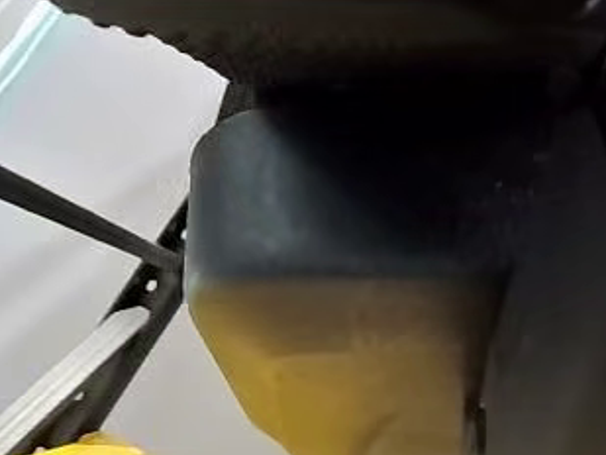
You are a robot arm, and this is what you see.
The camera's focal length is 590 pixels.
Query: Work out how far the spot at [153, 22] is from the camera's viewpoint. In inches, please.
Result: Somewhere near 2.6 inches.
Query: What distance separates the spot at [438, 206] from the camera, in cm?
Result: Around 7.5 centimeters.
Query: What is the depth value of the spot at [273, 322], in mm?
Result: That's 85 millimeters.
